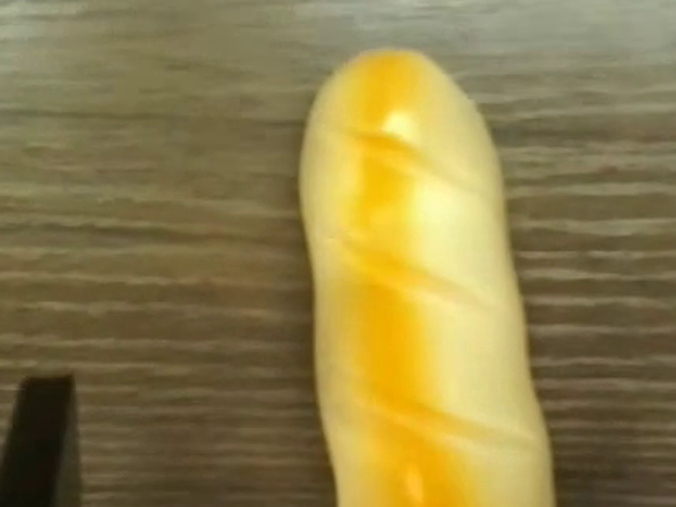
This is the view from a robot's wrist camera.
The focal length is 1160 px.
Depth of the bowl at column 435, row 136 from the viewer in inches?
No bowl visible
How far off is the loaf at column 424, row 354 from whoever took this picture in inches?
7.3 inches
